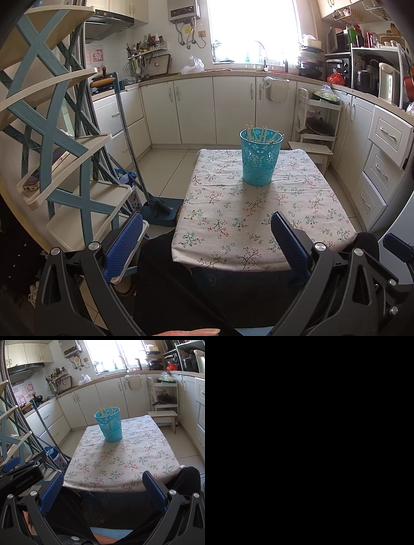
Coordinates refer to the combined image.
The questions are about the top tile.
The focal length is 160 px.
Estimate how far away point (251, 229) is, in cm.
36.5
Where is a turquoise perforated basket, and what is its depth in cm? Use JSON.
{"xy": [260, 155], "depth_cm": 43.3}
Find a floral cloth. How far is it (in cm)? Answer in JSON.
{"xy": [258, 215], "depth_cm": 40.1}
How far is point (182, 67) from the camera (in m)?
1.65
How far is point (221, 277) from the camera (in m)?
0.61
